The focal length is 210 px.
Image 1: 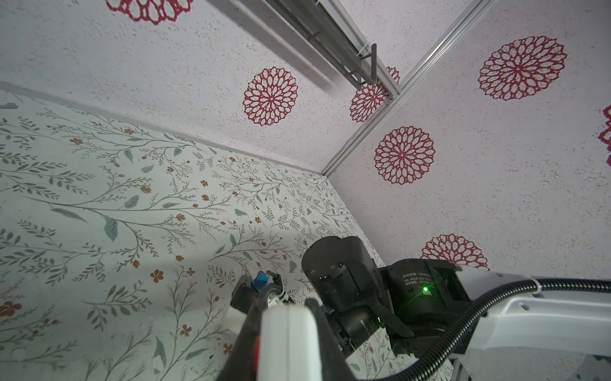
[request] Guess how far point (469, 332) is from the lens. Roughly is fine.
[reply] 202 millimetres
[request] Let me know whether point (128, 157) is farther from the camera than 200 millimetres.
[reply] yes
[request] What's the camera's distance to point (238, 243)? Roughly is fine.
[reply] 422 millimetres
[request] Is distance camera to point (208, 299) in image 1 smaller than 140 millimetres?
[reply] no
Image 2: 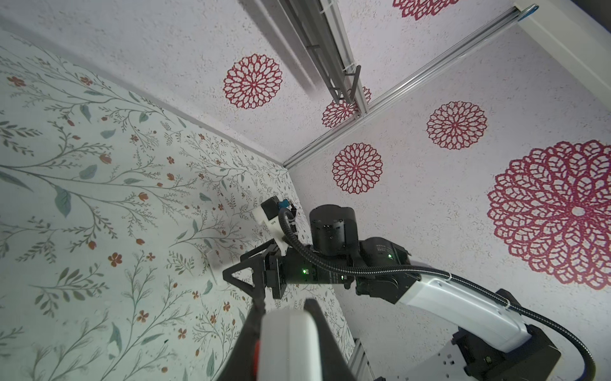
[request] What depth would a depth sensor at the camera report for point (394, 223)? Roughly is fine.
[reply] 811 millimetres
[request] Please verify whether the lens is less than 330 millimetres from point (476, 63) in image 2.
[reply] no
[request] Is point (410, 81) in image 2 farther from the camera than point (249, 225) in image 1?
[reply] yes
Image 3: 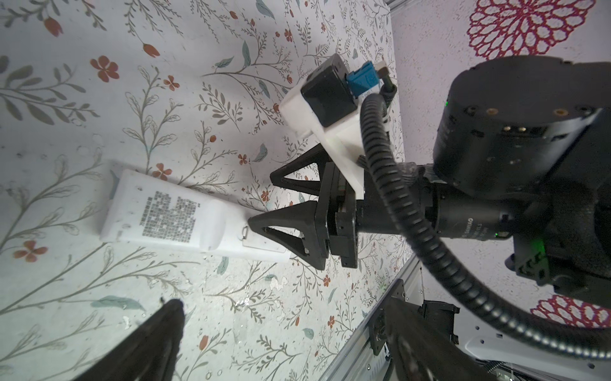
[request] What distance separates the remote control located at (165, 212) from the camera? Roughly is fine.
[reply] 167 millimetres
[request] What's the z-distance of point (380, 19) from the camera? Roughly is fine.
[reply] 575 millimetres
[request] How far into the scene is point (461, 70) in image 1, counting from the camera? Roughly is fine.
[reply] 707 millimetres
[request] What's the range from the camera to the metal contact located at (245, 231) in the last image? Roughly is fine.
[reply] 214 millimetres
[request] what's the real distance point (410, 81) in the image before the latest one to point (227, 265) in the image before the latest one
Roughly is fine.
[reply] 891 millimetres
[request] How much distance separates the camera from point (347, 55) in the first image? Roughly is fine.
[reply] 475 millimetres
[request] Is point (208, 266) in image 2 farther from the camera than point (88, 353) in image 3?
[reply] yes
